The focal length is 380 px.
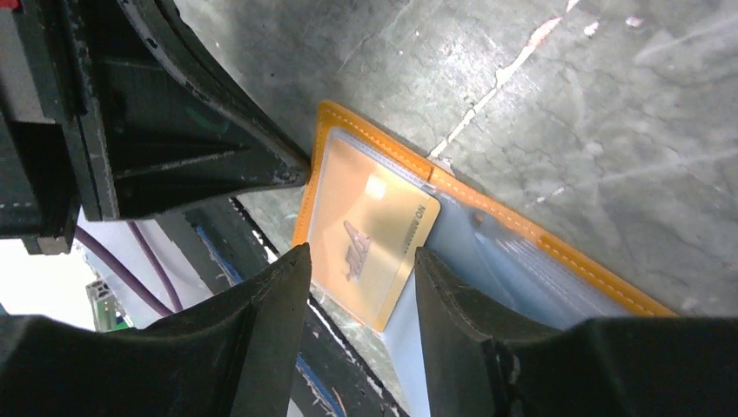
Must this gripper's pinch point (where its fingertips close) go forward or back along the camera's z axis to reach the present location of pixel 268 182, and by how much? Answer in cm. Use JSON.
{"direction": "forward", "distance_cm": 2.2}

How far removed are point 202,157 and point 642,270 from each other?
0.153 metres

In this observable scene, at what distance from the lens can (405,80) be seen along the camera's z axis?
0.135 meters

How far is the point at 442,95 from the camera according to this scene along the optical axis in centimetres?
12.9

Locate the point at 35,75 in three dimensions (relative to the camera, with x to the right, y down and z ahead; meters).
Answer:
(-0.079, -0.030, 0.086)

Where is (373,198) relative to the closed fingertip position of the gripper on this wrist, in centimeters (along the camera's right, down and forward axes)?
(0.5, -2.2, 1.1)

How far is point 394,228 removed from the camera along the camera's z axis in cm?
15.9

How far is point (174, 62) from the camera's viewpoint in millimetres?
109

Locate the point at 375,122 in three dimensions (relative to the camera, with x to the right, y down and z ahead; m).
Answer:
(0.000, -0.034, 0.151)

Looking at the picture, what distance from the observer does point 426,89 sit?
0.132 m

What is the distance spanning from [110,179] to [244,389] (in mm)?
89

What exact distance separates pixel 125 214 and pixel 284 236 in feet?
0.323

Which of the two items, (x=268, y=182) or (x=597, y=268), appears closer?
(x=597, y=268)

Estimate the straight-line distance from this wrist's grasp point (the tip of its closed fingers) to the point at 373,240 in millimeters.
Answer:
21

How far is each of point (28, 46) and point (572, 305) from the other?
163 millimetres

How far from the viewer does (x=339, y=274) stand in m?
0.193

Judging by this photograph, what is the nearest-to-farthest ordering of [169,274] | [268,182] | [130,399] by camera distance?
[130,399]
[268,182]
[169,274]

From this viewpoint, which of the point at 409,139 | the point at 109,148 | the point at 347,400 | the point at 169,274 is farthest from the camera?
the point at 169,274

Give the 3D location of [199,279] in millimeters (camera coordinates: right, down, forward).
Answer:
(-158, 65, 338)

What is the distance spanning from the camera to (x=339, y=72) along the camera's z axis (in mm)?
152

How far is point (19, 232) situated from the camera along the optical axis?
109mm

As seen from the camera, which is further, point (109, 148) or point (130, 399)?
point (109, 148)

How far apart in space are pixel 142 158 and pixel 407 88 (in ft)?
0.318

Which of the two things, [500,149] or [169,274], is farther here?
[169,274]

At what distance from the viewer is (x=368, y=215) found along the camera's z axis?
0.544 ft

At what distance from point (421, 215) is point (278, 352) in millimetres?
75

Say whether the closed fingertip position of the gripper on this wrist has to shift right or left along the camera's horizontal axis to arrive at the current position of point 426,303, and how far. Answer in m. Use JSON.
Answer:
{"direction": "right", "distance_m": 0.021}
